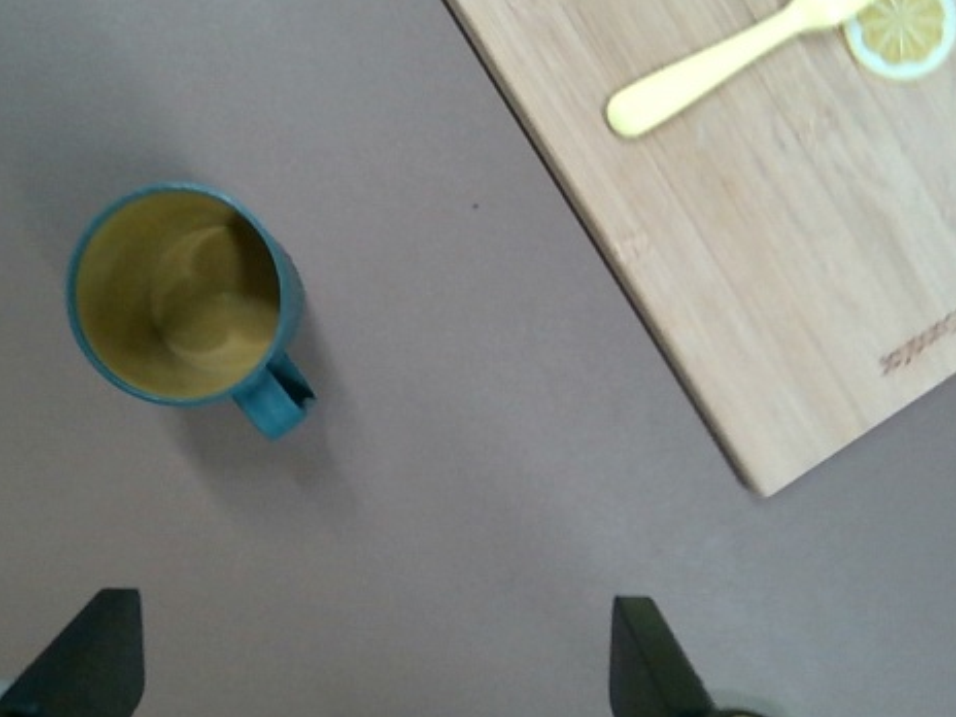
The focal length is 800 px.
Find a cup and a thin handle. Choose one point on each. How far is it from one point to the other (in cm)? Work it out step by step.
Cup: at (182, 291), depth ~ 38.7 cm
Thin handle: at (654, 99), depth ~ 38.1 cm
Difference in the image plane ~ 24.5 cm
Depth difference = 38.7 - 38.1 = 0.6 cm
Straight-line distance = sqrt(difference in the image plane**2 + depth difference**2) = sqrt(24.5**2 + 0.6**2) = 24.5 cm
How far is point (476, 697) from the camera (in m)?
0.405
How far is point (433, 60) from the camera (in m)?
0.396
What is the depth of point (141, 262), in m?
0.357
